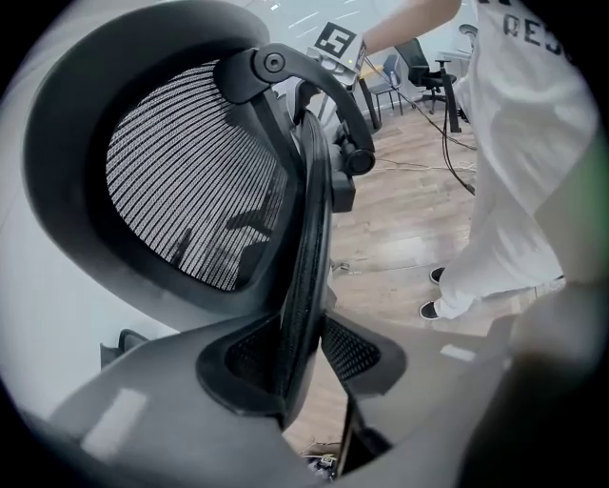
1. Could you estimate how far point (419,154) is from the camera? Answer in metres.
1.019 metres
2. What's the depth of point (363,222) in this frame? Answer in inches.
41.9 inches
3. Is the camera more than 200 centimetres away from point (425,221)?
no
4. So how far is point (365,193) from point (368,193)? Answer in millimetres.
27 millimetres
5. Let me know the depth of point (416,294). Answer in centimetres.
67.5 centimetres
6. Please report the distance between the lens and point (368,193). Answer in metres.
1.152 metres
